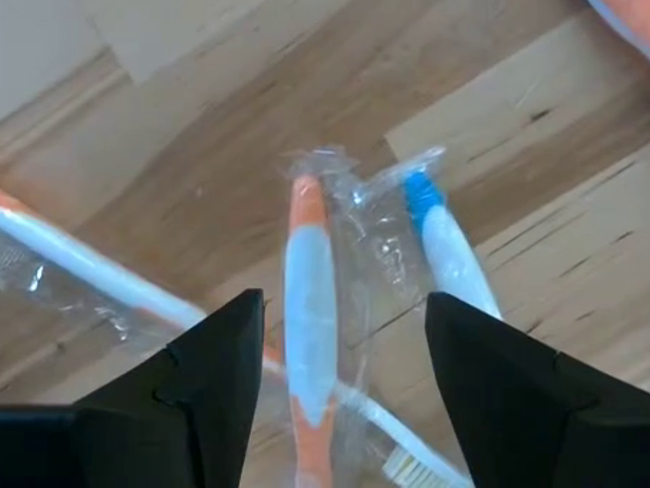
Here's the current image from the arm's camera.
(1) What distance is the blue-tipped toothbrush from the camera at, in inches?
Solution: 5.0in.
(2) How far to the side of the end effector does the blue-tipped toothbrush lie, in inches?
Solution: Right: 1.1in.
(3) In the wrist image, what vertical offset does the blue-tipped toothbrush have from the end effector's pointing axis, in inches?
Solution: Up: 0.3in.
